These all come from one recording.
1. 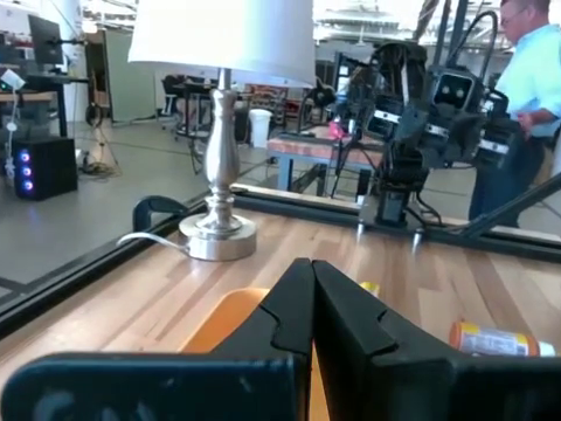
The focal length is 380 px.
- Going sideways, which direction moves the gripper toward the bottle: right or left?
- Right.
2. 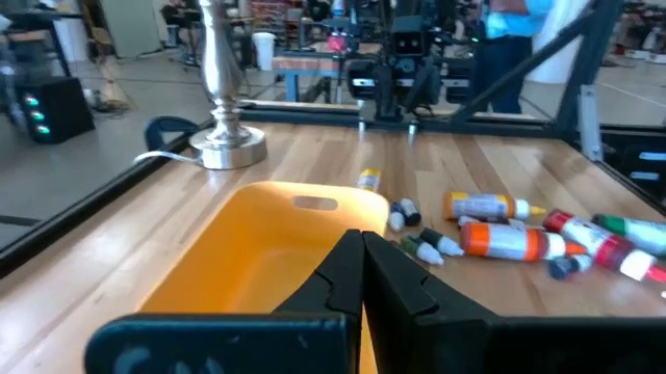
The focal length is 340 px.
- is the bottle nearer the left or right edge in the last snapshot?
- Right.
